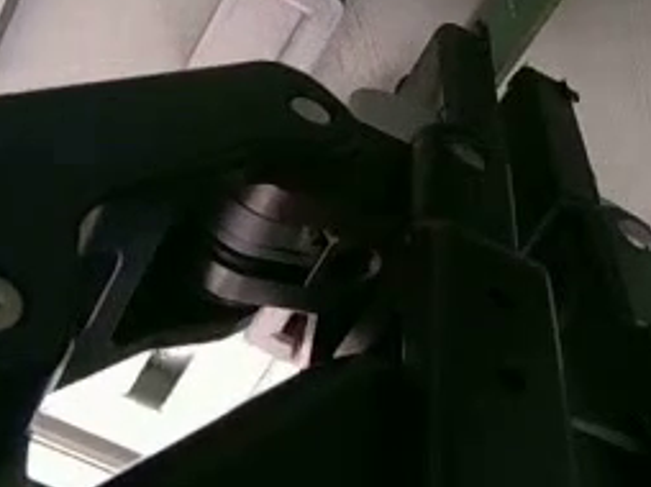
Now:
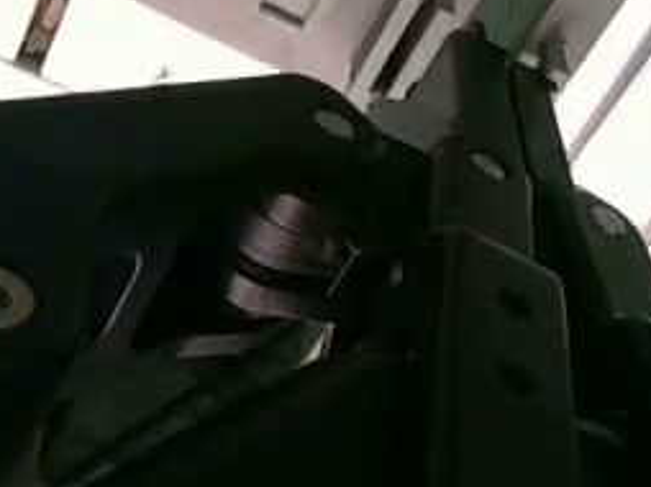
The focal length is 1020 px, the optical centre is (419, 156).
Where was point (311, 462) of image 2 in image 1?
on the gripper
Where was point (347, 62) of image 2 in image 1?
hidden
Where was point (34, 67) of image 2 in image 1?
out of view
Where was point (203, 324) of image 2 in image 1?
on the gripper
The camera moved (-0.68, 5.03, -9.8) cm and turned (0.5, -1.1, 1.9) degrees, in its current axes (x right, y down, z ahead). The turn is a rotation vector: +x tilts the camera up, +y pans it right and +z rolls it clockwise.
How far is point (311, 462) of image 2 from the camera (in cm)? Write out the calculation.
In image 1: it moves with the camera, so can't triangulate
Estimated depth ≈ 7.5 cm
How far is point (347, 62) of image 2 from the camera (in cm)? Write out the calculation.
In image 1: hidden, so can't triangulate
Estimated depth ≈ 29.8 cm
